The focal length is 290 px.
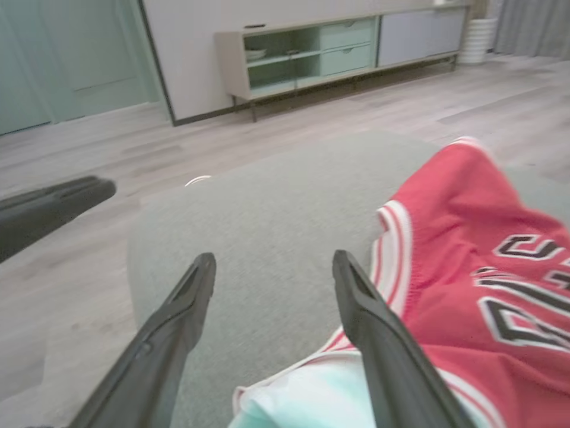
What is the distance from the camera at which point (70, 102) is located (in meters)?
2.616

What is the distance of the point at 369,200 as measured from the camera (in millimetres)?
341

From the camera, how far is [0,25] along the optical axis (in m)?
2.180

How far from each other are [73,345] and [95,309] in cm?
11.0

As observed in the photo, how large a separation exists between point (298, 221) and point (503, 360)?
0.217m

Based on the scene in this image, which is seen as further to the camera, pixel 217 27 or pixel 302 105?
pixel 302 105

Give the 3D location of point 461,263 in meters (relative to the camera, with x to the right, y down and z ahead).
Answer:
(0.127, 0.036, 0.212)

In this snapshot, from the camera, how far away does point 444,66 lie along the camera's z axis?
2.909m

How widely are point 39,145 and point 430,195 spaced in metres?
2.810

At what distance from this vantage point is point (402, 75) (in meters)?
2.722

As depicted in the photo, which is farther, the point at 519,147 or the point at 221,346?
the point at 519,147

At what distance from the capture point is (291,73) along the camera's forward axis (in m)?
2.112

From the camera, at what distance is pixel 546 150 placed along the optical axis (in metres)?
1.272

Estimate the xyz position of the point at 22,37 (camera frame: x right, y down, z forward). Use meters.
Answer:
(-2.131, -1.445, 2.274)

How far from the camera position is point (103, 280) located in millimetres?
810

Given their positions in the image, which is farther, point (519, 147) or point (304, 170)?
point (519, 147)

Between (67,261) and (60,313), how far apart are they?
248 mm
